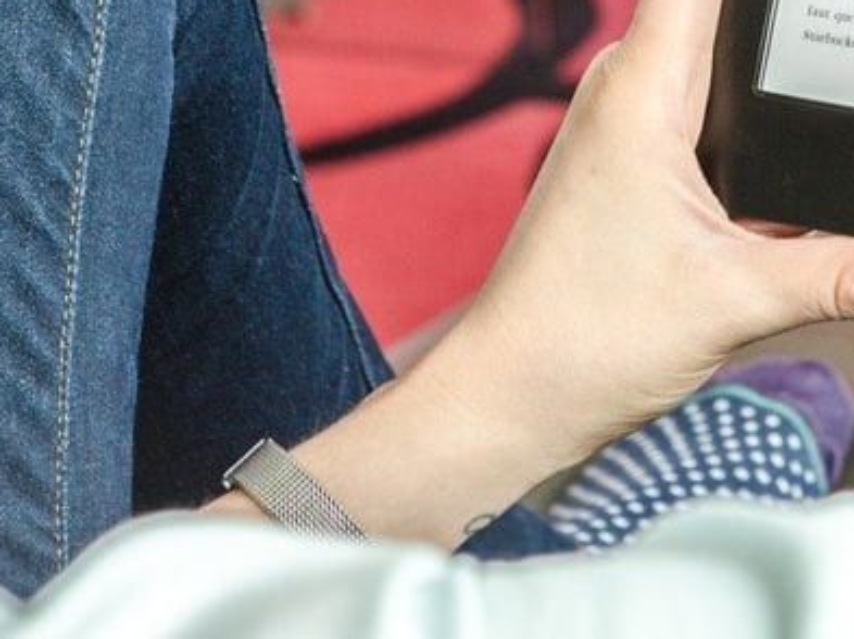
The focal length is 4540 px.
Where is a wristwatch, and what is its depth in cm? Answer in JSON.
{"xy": [287, 492], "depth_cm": 99.5}
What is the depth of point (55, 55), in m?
1.006
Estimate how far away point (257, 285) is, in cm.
111.7
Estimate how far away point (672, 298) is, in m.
0.976
